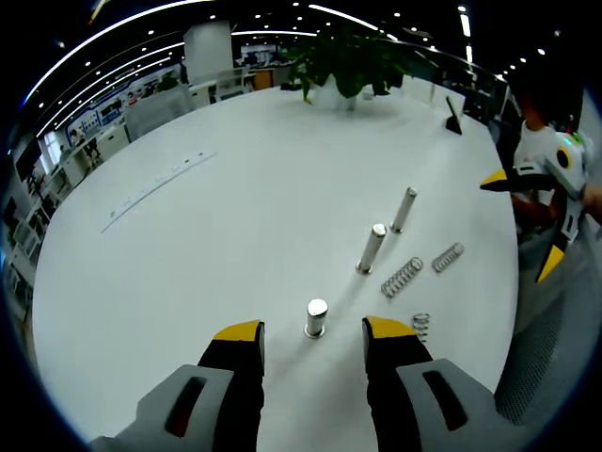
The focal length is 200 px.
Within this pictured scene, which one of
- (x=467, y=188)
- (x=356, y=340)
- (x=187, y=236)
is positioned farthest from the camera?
(x=467, y=188)

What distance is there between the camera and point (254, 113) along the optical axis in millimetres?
550

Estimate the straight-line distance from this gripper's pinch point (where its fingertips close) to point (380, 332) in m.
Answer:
0.04

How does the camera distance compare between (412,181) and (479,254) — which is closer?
(479,254)

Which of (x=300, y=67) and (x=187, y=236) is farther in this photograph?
(x=300, y=67)

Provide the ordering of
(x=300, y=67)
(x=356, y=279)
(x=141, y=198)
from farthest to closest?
(x=300, y=67) → (x=141, y=198) → (x=356, y=279)

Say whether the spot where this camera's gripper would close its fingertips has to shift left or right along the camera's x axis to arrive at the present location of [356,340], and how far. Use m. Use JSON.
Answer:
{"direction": "right", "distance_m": 0.037}

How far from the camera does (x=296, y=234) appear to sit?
22.4 cm

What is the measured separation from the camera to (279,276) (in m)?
0.19

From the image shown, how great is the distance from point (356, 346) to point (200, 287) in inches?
6.24

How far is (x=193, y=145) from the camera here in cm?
40.8

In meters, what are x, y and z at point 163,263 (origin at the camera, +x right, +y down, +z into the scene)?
(-0.176, 0.041, 0.191)

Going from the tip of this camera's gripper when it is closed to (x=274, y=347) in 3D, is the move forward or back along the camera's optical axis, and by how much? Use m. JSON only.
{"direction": "forward", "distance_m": 0.028}

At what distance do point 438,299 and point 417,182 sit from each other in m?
0.21

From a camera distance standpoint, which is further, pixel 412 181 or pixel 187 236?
pixel 412 181

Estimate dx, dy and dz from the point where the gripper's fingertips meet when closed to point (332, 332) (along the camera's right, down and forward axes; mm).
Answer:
(16, 29, 37)

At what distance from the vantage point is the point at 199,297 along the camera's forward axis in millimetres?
169

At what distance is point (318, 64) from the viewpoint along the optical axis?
42.8cm

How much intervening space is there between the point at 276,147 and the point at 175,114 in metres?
1.02

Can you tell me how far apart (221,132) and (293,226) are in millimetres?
396

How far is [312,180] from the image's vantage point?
0.29 meters

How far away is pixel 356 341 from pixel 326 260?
0.09m

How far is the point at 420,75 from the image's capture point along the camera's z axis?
11.219 feet

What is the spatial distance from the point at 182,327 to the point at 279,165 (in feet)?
0.90

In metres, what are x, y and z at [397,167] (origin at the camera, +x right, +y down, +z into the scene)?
(0.161, -0.112, 0.327)

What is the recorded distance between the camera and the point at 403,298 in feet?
0.56

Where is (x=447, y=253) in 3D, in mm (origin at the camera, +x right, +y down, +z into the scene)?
(159, 29, 190)
